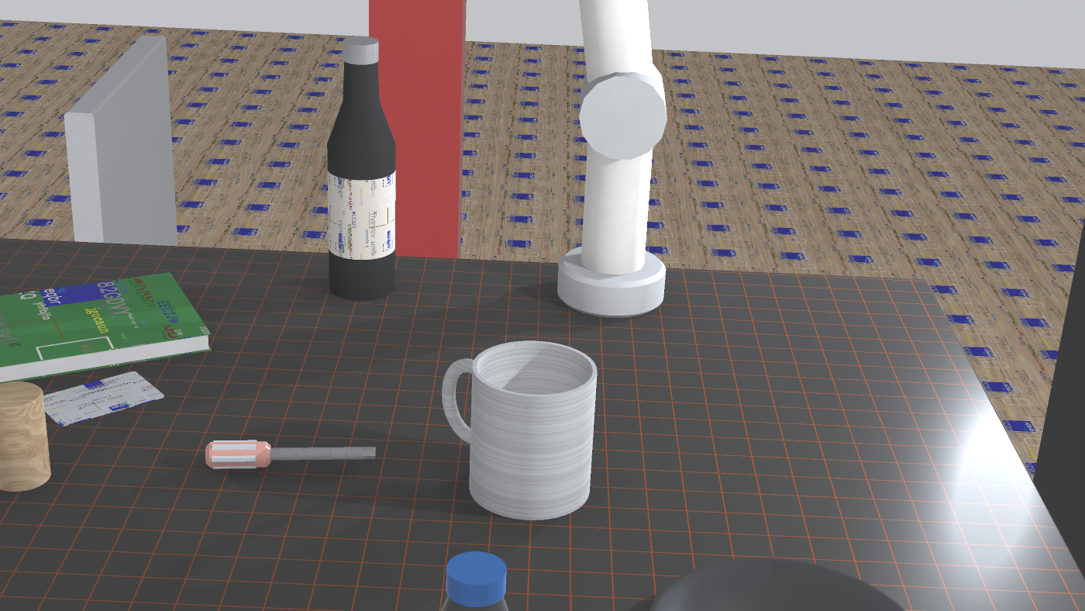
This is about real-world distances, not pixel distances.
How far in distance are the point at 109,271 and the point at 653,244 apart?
8.694ft

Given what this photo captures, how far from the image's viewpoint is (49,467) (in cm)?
111.1

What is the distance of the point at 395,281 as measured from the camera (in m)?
1.457

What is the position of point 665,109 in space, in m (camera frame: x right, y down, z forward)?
(0.104, -0.166, 1.327)

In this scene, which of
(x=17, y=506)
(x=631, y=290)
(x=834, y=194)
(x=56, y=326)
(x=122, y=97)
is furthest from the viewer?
(x=834, y=194)

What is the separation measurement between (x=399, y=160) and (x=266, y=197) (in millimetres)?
783

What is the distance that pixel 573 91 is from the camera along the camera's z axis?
522.3 cm

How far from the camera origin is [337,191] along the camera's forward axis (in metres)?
1.377

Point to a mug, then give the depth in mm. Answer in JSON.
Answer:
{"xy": [526, 430], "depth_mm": 1060}

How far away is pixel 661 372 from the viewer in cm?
130.7

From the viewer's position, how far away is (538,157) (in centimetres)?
459.1

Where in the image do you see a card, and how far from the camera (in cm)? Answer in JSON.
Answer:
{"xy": [99, 398], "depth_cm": 122.2}

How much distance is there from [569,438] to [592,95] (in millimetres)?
370

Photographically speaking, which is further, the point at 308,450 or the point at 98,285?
the point at 98,285

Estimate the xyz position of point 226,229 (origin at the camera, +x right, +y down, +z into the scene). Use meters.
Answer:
(-0.801, -0.194, 3.978)

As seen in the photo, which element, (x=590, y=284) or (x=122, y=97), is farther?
(x=122, y=97)

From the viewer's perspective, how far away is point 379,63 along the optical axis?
3.444 meters

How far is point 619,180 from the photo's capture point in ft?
4.485

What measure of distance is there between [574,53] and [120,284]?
4.397 metres
